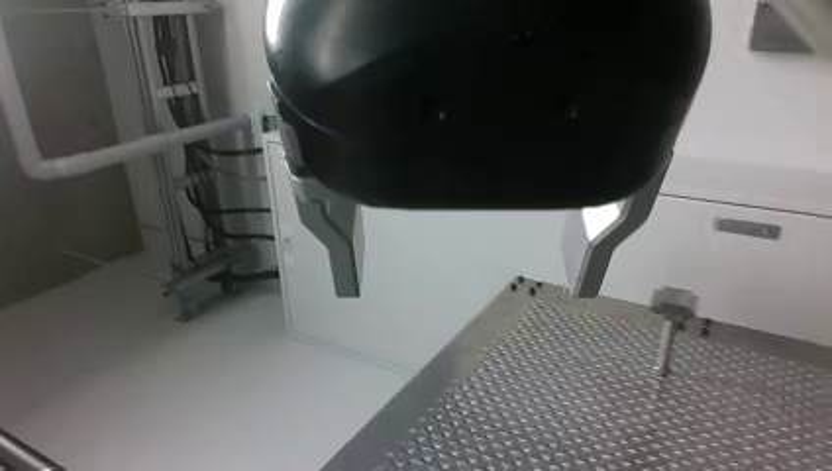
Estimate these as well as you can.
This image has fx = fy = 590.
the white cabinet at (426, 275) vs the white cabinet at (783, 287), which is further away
white cabinet at (426, 275)
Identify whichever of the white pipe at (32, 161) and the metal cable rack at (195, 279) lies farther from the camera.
metal cable rack
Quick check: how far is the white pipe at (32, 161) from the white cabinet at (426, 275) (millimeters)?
1212
